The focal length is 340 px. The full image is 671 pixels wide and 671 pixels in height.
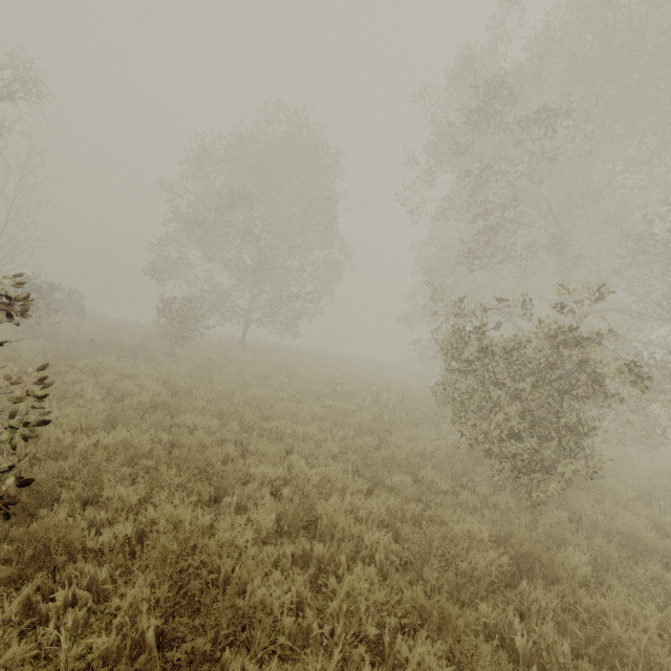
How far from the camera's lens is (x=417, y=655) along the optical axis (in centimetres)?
263

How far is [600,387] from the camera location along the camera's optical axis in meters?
5.59

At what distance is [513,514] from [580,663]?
2.84 meters

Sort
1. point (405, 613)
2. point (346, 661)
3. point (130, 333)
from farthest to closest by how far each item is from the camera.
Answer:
point (130, 333) > point (405, 613) > point (346, 661)

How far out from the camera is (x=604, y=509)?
272 inches

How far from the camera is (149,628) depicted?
253cm

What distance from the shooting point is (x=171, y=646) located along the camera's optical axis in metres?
2.72

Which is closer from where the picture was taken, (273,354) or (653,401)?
(653,401)

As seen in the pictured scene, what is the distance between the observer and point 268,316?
2491cm

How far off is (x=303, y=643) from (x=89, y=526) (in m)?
2.67

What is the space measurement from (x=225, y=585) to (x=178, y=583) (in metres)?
0.71

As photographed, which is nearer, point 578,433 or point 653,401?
point 578,433

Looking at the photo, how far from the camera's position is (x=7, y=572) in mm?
2768

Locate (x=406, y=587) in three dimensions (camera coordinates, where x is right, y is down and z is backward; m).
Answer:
(0.76, 2.70, -3.59)

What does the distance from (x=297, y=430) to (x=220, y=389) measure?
3.65 meters

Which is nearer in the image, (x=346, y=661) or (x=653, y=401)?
(x=346, y=661)

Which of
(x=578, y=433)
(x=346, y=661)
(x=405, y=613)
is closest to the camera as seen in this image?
(x=346, y=661)

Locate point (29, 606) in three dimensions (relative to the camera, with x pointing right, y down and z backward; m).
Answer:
(-2.56, 2.27, -2.81)

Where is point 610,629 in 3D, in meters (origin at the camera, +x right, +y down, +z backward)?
(2.62, 2.80, -3.20)

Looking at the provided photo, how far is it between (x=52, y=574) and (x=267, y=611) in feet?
6.57

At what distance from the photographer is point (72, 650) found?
8.54ft

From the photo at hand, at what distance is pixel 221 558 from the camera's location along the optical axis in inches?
146
